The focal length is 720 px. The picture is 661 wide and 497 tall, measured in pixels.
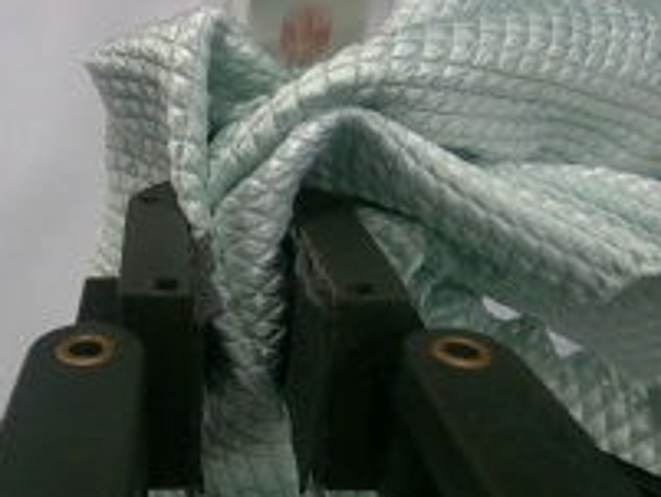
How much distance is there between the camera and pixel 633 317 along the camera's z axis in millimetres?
119

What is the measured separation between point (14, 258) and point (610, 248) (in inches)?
6.25

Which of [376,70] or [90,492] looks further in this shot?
[376,70]

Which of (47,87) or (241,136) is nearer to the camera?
(241,136)

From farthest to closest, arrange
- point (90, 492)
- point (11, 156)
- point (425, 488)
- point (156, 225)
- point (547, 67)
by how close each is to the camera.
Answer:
point (11, 156)
point (547, 67)
point (156, 225)
point (425, 488)
point (90, 492)

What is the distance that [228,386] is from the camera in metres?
0.101

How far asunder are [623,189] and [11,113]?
0.189 m

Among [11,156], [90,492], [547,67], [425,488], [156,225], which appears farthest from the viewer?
[11,156]

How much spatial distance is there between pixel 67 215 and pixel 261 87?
0.113 m

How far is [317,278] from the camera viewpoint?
0.091 meters

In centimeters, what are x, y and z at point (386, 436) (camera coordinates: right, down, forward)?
(0.6, 2.1, 8.3)

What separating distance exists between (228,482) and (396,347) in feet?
0.104

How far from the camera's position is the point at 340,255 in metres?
0.093

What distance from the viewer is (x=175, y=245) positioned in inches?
3.66

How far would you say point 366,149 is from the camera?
4.43 inches

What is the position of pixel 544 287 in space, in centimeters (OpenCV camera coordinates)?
(3.2, 0.6, 11.8)

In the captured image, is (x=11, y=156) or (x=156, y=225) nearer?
(x=156, y=225)

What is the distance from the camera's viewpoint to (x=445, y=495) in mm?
66

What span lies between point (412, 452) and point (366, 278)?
0.069ft

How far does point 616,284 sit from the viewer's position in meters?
0.114

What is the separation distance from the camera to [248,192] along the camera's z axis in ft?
0.343

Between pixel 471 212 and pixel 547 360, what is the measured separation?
1.03 inches

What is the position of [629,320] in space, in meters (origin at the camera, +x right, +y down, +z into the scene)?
(0.044, 0.011, 0.120)
